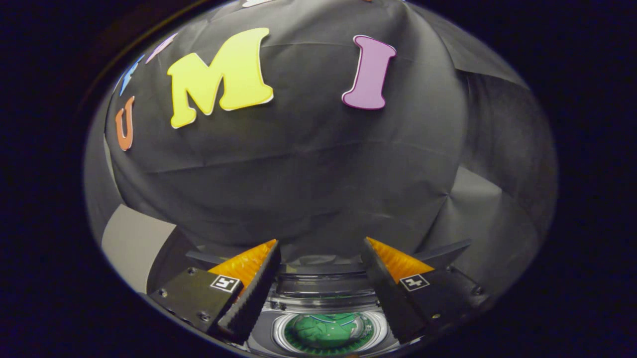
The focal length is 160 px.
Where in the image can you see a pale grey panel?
(134, 243)

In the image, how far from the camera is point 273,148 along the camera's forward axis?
430 millimetres

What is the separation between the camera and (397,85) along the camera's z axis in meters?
0.34

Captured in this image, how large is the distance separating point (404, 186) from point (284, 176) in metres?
0.41

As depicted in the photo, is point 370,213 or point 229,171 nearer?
point 229,171

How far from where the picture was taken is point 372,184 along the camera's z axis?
53.7 centimetres

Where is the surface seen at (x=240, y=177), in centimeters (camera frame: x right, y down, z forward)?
(-26.6, -1.3, 46.7)

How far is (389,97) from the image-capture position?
14.38 inches

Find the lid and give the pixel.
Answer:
[323,288]

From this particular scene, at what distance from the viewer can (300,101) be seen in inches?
14.00

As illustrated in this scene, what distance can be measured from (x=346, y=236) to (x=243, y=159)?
568 millimetres

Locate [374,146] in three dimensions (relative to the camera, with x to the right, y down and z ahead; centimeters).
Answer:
(15.8, -12.0, 45.9)

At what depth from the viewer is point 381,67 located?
29.9cm

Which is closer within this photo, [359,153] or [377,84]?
[377,84]

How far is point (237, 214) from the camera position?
56.6cm

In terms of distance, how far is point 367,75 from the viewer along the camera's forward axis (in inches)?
12.52

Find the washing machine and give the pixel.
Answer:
(326, 330)

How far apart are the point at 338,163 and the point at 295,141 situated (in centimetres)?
15.1

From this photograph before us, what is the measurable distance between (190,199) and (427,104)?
0.95m

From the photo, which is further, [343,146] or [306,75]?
[343,146]
